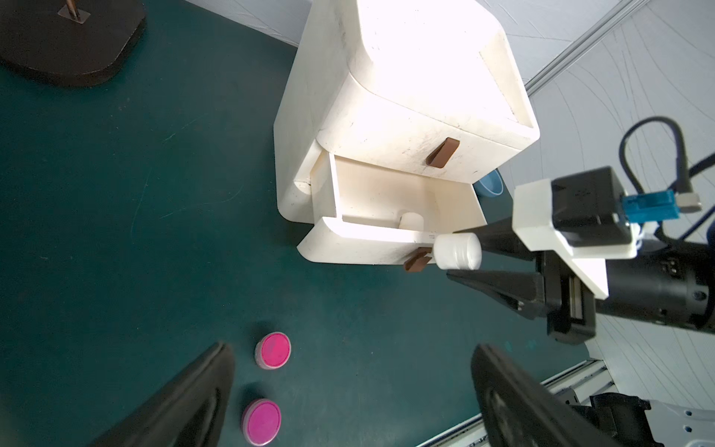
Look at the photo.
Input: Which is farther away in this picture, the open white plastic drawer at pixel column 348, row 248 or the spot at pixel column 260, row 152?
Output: The spot at pixel column 260, row 152
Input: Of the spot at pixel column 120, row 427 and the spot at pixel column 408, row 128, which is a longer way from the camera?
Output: The spot at pixel column 408, row 128
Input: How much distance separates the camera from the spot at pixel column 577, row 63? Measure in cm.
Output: Approx. 68.4 centimetres
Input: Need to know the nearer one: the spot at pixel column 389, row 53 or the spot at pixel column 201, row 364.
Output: The spot at pixel column 201, row 364
